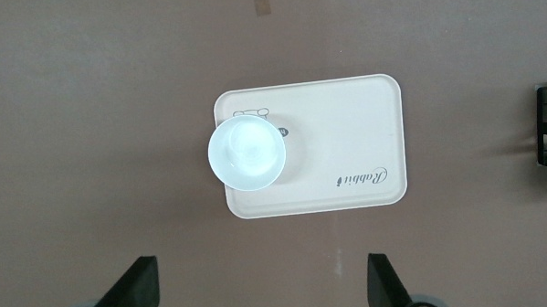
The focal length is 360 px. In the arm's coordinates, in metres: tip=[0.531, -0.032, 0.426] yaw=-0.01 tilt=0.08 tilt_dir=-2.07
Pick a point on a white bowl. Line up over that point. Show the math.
White bowl: at (246, 145)
Where the gripper would land: (290, 123)
Gap right in the picture ≈ -0.073 m
Gap up in the picture ≈ -0.034 m
Picture right, in the arm's axes = (cos(yaw), sin(yaw)) = (cos(-0.01), sin(-0.01)) = (1.000, -0.010)
Picture up, in the arm's axes = (-sin(yaw), cos(yaw)) = (0.010, 1.000)
Move = gap right * picture right + gap up * picture up = -0.073 * (1.000, -0.010) + (-0.034) * (0.010, 1.000) = (-0.073, -0.033) m
New position = tip + move = (0.531, -0.032) + (-0.073, -0.033) = (0.458, -0.065) m
Distance to move = sqrt((-0.073)^2 + (-0.033)^2) = 0.080 m
Lined up before the move (within 0.02 m)? 0.080 >= 0.02, so no
